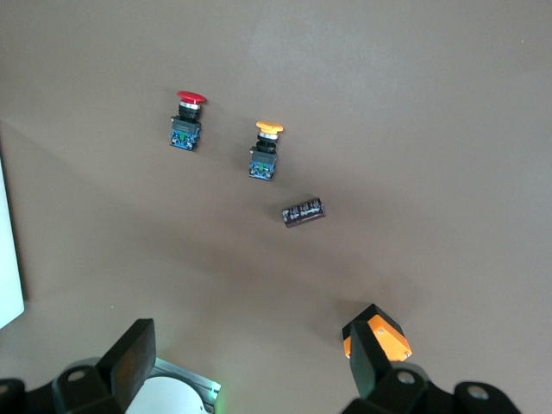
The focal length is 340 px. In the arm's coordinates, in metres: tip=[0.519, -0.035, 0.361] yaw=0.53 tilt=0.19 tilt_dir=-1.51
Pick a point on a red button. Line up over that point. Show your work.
Red button: at (188, 97)
Spot straight below the gripper: (288, 181)
Error right in the picture ≈ -0.135 m
Error up in the picture ≈ 0.123 m
Picture right, in the arm's axes = (cos(yaw), sin(yaw)) = (cos(0.53), sin(0.53)) = (0.863, 0.506)
Picture up, in the arm's axes = (-sin(yaw), cos(yaw)) = (-0.506, 0.863)
Move = error right × picture right + error up × picture up = -0.135 × (0.863, 0.506) + 0.123 × (-0.506, 0.863) = (-0.179, 0.038) m
Goal = tip + move = (0.519, -0.035) + (-0.179, 0.038) = (0.340, 0.003) m
Length of the move = √((-0.179)² + 0.038²) = 0.183 m
Lined up before moving (within 0.02 m)? 0.183 ≥ 0.02, so no
